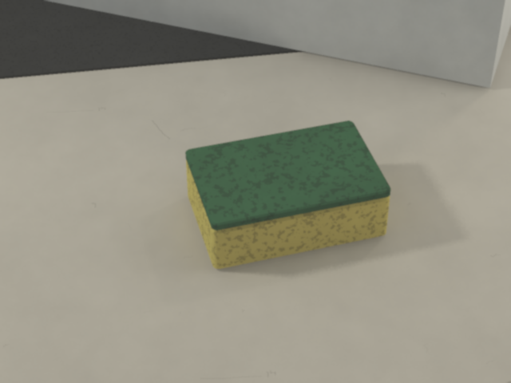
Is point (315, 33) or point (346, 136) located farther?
point (315, 33)

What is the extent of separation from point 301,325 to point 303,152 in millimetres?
118

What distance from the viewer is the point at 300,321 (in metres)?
0.649

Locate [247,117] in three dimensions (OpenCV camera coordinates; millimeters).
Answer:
(-5, -53, 795)

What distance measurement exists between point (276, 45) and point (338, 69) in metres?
0.055

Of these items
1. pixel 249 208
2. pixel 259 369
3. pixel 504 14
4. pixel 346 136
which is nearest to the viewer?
pixel 259 369

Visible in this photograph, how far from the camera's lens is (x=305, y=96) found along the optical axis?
81.4 centimetres

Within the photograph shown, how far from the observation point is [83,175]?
74.8cm

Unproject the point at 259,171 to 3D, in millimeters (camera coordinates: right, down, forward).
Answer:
(2, -12, 688)

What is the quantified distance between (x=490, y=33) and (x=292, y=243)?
231mm

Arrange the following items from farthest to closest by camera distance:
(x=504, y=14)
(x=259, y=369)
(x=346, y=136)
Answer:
(x=504, y=14)
(x=346, y=136)
(x=259, y=369)

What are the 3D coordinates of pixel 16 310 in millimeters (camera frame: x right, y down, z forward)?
(-142, 71, 655)

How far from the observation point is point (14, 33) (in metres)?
0.873

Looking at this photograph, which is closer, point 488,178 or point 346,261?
point 346,261

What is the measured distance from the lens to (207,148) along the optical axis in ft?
2.317

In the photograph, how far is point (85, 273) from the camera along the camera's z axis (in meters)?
0.678

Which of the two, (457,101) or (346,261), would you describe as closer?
(346,261)

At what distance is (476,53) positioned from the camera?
2.632ft

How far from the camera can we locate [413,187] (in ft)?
2.420

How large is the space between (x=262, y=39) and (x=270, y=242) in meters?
0.237

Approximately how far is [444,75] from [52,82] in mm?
293

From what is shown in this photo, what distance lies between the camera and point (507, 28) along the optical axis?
33.54 inches

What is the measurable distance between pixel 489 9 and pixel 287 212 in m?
0.232
